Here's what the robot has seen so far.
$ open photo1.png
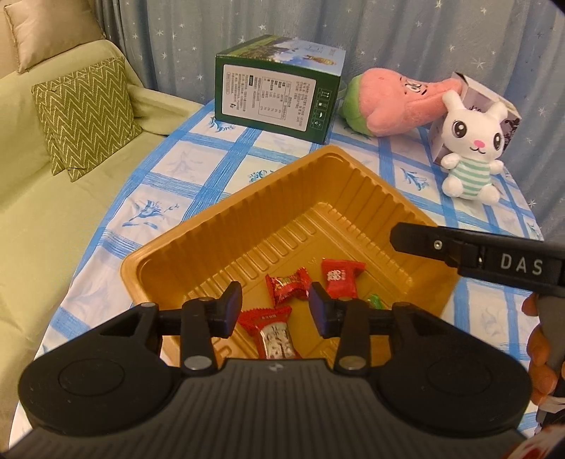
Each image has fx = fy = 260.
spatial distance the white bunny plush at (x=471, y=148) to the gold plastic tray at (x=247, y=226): 37.6 cm
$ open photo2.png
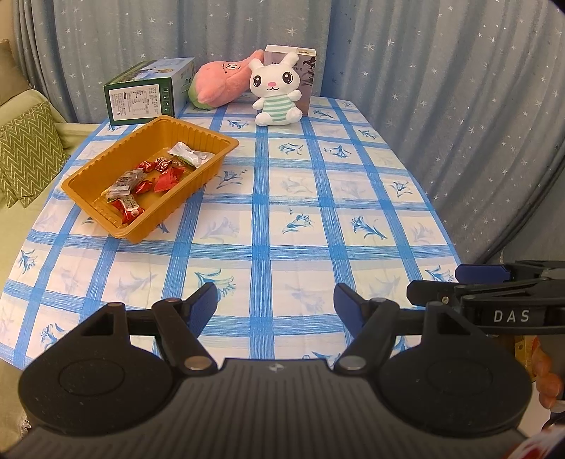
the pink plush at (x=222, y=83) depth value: 62.2 cm
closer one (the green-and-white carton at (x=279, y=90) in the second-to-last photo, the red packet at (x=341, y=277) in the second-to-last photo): The red packet
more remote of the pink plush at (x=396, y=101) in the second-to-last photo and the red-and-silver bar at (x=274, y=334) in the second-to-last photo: The pink plush
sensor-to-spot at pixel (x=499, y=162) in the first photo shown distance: 32.3 cm
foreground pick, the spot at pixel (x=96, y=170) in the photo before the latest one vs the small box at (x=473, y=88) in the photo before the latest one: The small box at (x=473, y=88) in the photo before the latest one
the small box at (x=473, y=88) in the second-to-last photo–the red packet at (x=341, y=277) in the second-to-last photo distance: 41.5 cm
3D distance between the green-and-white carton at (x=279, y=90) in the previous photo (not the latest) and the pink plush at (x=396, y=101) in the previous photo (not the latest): 20.6 cm
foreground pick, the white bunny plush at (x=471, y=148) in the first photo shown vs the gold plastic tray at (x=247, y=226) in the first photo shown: The gold plastic tray
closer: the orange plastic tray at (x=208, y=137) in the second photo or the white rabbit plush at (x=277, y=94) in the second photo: The orange plastic tray
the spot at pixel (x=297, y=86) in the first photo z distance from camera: 36.6 cm
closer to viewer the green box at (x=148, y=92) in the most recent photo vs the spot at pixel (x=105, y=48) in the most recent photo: The green box at (x=148, y=92) in the most recent photo
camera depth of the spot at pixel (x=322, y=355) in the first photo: 22.1 cm
